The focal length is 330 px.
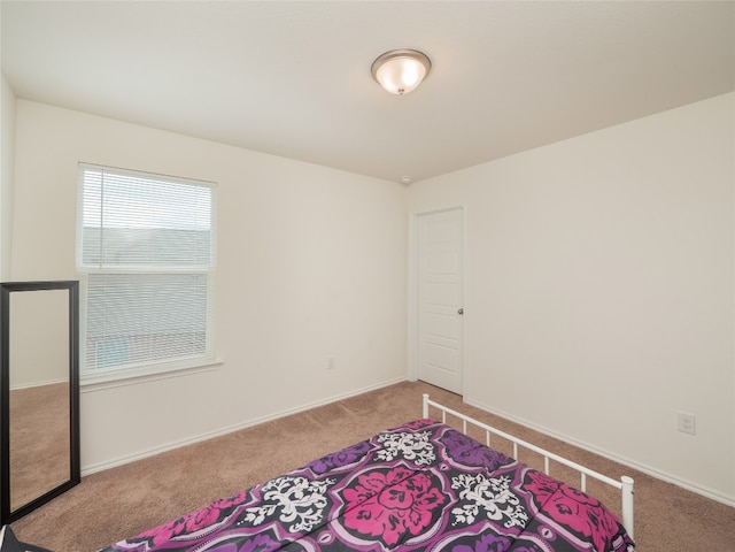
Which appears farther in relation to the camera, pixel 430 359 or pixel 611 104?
pixel 430 359

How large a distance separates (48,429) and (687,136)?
14.7 feet

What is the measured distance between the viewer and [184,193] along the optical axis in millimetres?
2656

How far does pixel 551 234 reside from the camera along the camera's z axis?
280cm

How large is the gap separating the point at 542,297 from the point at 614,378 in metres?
0.79

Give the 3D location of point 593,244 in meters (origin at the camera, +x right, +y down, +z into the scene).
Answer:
(1.76, -0.25, 2.54)

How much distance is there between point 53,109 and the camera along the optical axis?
2.16 meters

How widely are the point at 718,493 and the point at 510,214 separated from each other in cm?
234

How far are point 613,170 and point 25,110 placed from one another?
13.3ft

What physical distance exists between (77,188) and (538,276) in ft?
11.9

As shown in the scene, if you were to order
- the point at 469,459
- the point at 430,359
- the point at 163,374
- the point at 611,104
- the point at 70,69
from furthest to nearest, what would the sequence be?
the point at 430,359 > the point at 163,374 > the point at 611,104 > the point at 70,69 > the point at 469,459

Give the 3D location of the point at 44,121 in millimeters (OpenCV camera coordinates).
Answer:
(-2123, -1014, 2139)

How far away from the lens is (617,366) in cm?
243

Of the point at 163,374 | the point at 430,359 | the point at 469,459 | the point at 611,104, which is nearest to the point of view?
the point at 469,459

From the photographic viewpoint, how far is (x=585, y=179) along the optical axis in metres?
2.58

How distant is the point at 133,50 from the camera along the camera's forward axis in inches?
63.7

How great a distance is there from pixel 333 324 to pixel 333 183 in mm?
1526

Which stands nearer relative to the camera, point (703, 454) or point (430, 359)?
point (703, 454)

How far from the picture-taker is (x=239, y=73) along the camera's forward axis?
1804mm

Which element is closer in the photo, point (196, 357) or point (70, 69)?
point (70, 69)

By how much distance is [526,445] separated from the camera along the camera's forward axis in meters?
1.59

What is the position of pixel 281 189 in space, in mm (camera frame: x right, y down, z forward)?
(-825, -836, 3139)

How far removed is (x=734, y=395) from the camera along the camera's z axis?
1960mm
